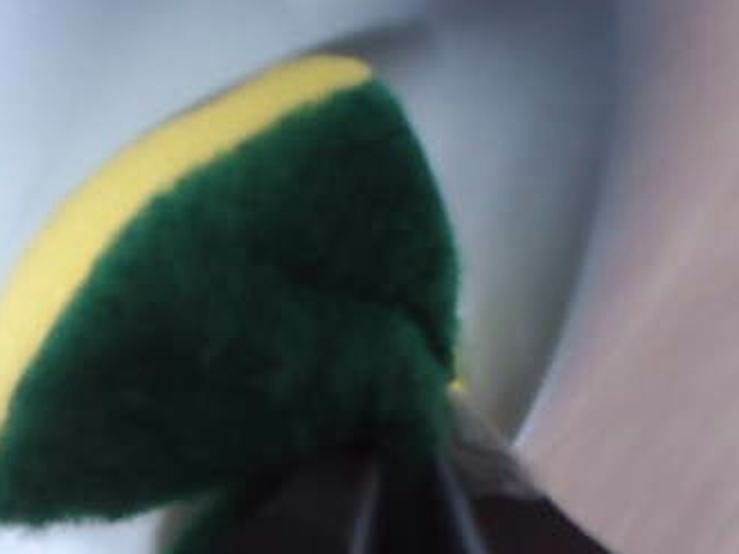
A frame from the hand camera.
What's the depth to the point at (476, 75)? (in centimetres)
The camera is 22.1cm from the point at (476, 75).
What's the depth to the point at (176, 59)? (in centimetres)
The camera is 19.1cm from the point at (176, 59).
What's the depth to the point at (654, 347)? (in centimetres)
The camera is 24.5cm from the point at (654, 347).
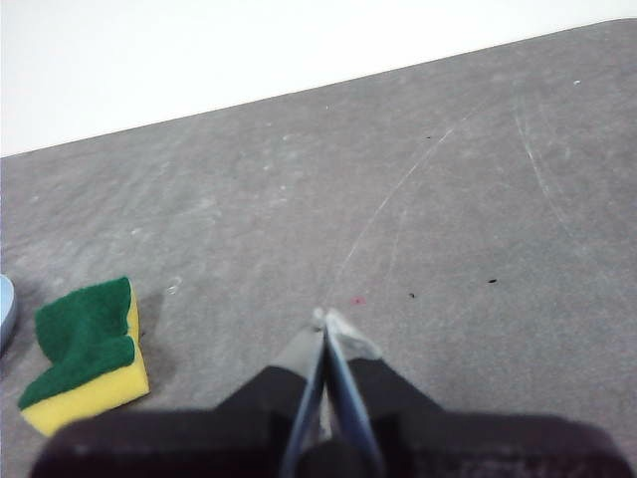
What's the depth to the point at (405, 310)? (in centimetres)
The camera is 29.5cm from the point at (405, 310).
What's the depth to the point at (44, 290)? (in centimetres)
The camera is 40.8cm from the point at (44, 290).
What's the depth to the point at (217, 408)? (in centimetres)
The camera is 8.0cm from the point at (217, 408).
